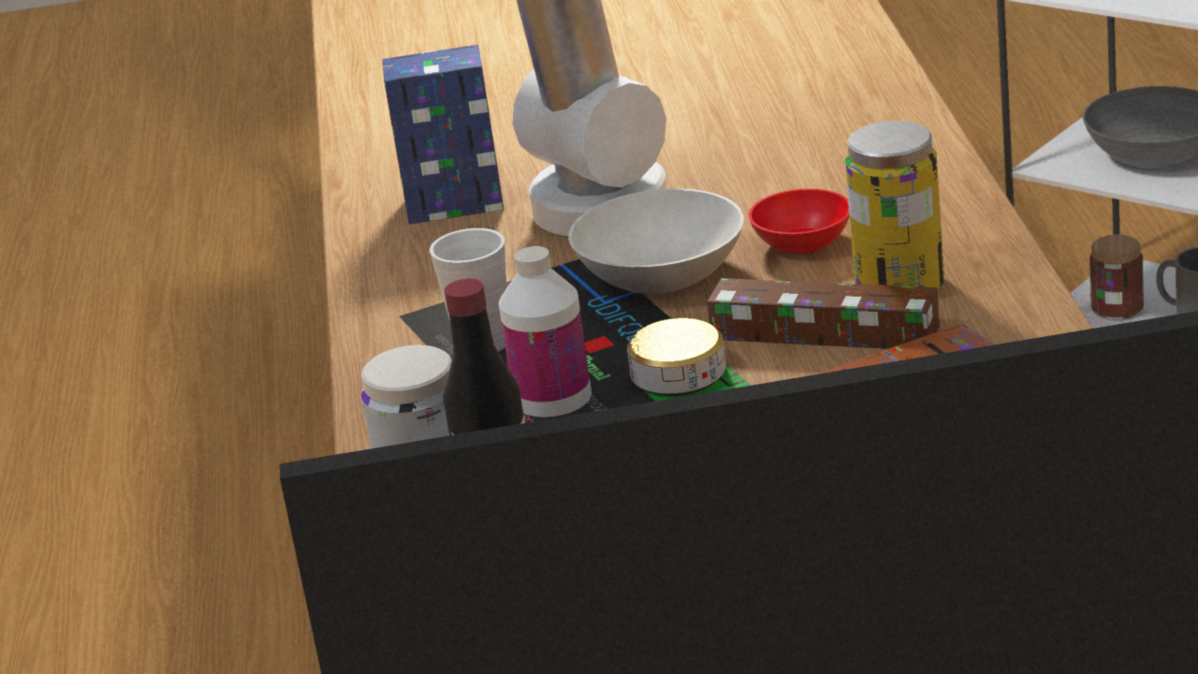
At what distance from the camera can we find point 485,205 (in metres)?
2.54

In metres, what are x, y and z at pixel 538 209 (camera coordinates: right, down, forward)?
(-0.060, -0.128, 2.482)

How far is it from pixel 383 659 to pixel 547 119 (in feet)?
2.71

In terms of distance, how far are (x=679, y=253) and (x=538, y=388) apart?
0.31 meters

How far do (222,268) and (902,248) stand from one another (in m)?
2.11

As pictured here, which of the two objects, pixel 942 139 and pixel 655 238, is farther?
pixel 942 139

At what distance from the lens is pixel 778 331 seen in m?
2.22

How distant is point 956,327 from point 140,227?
2.43 meters

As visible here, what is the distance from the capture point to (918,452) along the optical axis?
5.669 ft

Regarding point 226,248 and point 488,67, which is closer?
point 488,67

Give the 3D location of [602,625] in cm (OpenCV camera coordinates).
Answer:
(0.2, 20.5, 176.2)

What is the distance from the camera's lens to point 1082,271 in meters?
3.76

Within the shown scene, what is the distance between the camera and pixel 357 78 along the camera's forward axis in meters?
2.93

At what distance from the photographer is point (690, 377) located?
2154 mm

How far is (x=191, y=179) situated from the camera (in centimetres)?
448.9

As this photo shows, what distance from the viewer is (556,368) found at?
2139 millimetres

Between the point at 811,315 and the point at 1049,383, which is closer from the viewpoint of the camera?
the point at 1049,383
